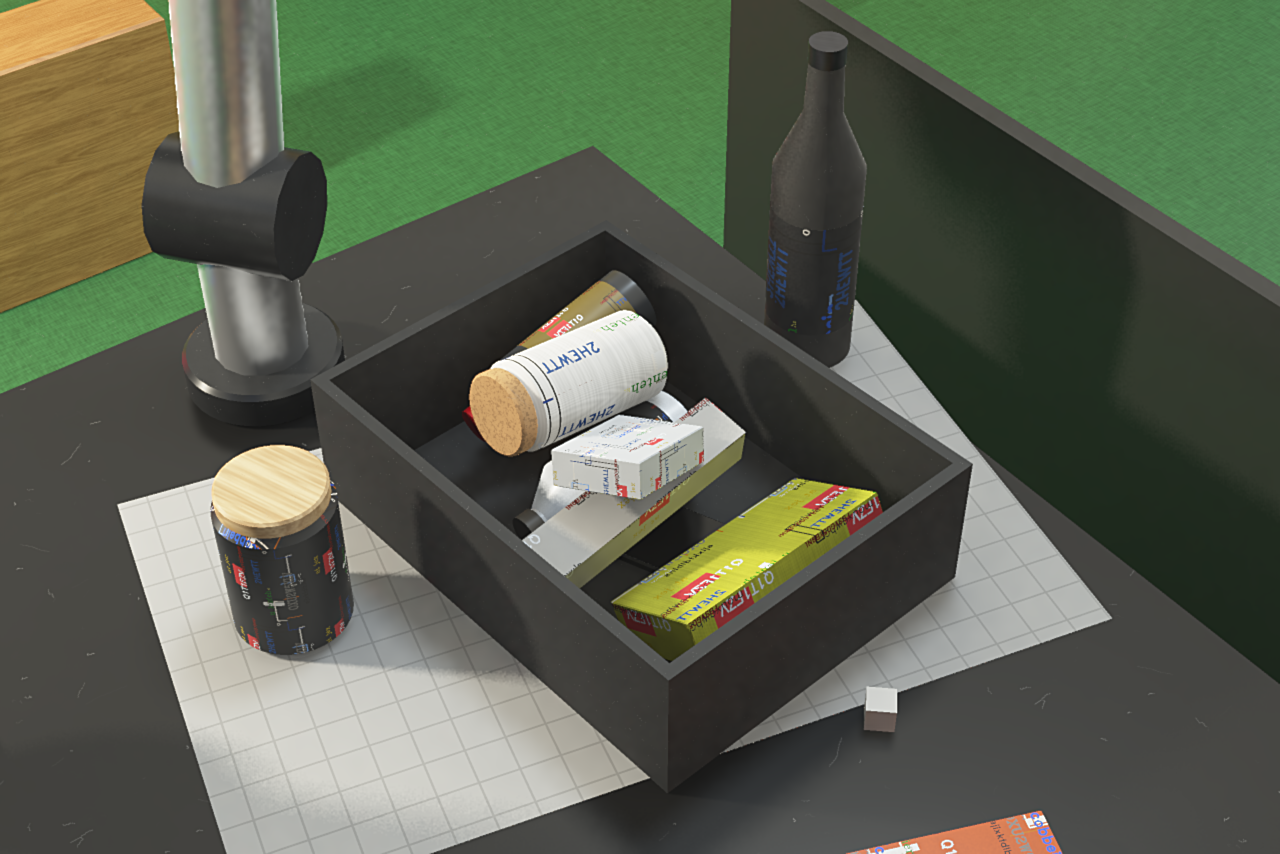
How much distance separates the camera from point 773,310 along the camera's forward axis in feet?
5.326

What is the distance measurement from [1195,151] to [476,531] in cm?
198.6

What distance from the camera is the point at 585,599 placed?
1291 mm

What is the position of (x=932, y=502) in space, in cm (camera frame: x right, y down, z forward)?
(20.9, 5.4, 137.4)

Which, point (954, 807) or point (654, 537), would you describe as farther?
point (654, 537)

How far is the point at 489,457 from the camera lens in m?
1.564

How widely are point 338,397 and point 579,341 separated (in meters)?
0.187

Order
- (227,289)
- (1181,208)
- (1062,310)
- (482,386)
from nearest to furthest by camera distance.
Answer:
(482,386), (227,289), (1062,310), (1181,208)

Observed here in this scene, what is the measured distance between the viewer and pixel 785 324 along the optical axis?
1.620m

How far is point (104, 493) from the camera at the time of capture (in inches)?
60.62

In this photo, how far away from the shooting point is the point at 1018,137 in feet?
5.438

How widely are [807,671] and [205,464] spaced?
0.530 meters

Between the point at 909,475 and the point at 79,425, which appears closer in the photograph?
the point at 909,475

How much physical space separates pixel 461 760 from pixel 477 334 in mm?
372

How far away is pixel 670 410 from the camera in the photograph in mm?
1478

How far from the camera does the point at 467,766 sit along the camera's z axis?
1.338 metres

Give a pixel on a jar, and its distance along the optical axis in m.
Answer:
[282, 549], 1.332 m

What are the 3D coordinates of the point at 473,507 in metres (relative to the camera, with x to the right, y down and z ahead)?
(-0.118, 0.057, 1.356)
